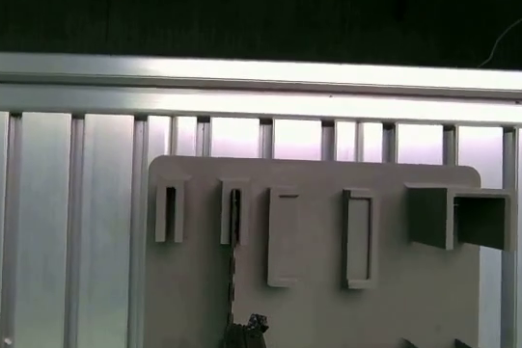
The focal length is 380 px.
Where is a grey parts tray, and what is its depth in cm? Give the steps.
Pixel: (358, 255)
Edges: (146, 274), (478, 286)
Apparent size = √((478 − 146)² + (286 − 274)²) = 332 px
Real size ≈ 20.7 cm
Distance from the camera = focal length × real size ÷ apparent size = 380 × 20.7 ÷ 332 = 23.7 cm
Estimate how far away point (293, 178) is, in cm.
23.5
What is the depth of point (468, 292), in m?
0.236
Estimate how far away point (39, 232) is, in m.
0.238
